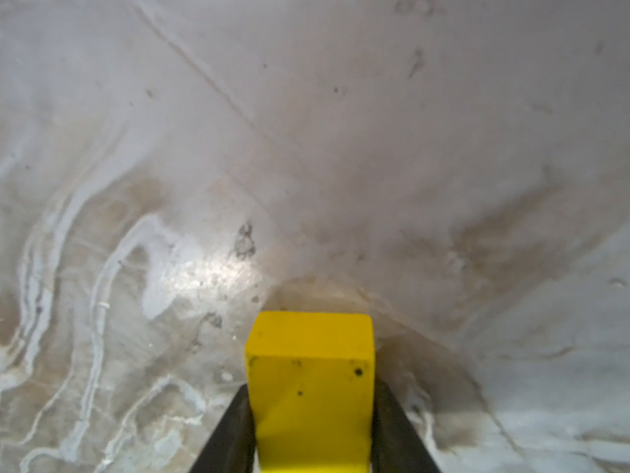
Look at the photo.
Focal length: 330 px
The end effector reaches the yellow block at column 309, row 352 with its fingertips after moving 2 millimeters left, 28 millimeters up and 9 millimeters back.
